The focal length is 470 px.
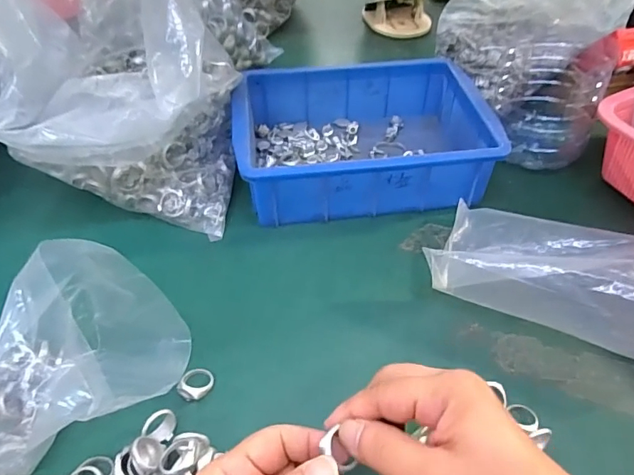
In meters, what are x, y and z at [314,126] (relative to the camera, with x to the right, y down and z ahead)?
(-0.003, -0.129, 0.547)

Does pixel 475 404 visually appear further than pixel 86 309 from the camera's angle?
No

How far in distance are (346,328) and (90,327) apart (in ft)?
0.60

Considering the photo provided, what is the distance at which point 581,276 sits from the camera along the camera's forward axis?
32.4 cm

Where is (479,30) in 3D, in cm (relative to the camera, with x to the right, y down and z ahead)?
(18.7, -23.9, 53.3)

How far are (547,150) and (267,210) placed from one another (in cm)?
30.6

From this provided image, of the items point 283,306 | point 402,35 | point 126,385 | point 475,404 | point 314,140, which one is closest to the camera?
point 475,404

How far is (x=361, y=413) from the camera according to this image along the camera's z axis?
0.781ft

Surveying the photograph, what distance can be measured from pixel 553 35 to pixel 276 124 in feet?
1.12

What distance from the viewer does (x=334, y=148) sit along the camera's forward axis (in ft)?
1.68

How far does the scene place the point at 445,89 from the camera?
519mm

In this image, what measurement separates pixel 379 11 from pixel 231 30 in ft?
0.86

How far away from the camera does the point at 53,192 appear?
477 millimetres

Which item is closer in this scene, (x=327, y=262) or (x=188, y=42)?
(x=188, y=42)

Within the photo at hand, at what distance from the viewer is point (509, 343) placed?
0.35 m

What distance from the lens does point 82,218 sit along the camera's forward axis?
459mm

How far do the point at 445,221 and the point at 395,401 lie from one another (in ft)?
0.81

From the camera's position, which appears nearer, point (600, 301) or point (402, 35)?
point (600, 301)

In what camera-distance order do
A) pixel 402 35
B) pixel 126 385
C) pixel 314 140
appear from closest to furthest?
1. pixel 126 385
2. pixel 314 140
3. pixel 402 35

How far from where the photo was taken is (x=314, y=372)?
35.2 centimetres

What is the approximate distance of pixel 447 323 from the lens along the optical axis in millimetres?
367

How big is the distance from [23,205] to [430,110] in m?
0.45

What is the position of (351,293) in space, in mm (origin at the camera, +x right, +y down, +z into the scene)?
(30, 48, 398)
